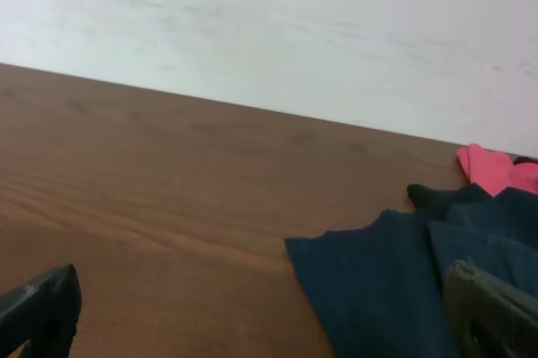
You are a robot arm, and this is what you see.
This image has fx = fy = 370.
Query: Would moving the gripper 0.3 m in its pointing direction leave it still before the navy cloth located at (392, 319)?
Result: No
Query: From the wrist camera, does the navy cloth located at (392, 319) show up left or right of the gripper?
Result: Right
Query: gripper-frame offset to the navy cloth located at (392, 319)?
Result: Right: 0.103 m, down: 0.162 m and forward: 0.137 m
